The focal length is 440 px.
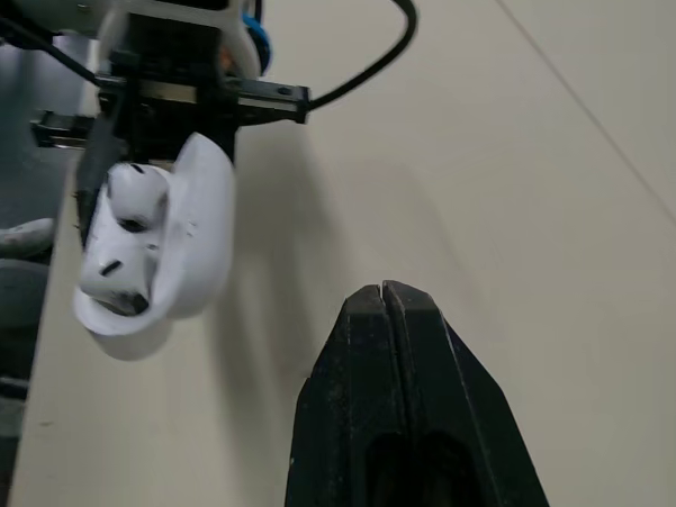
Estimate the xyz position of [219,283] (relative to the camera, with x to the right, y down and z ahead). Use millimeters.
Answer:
(-26, 7, 98)

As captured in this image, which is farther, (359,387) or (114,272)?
(114,272)

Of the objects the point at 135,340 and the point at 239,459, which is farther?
the point at 239,459

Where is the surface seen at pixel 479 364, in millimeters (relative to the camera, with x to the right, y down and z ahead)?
(23, 18, 69)

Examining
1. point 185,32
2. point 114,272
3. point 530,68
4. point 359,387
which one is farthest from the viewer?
point 530,68

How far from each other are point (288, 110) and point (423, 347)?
0.138 m

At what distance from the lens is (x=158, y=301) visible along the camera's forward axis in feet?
0.311

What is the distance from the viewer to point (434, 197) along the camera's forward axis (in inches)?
11.27

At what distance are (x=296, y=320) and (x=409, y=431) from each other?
17.7 cm

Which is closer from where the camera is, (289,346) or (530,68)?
(289,346)

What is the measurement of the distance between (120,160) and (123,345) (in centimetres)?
8.0

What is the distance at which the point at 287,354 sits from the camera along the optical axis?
8.84 inches

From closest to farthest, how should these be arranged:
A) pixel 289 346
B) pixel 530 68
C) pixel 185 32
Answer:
1. pixel 185 32
2. pixel 289 346
3. pixel 530 68

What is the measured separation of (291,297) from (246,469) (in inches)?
3.42

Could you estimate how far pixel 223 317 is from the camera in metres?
0.234

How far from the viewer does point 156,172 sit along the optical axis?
109 mm

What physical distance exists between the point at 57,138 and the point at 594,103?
14.55 inches

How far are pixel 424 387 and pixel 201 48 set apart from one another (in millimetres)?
149

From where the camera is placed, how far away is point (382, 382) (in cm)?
6.4

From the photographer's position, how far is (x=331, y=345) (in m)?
0.074

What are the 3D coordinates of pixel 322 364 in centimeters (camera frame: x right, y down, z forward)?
(-0.3, 1.8, 7.2)

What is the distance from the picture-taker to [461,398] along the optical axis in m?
0.062

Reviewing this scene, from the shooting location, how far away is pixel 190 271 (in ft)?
0.305
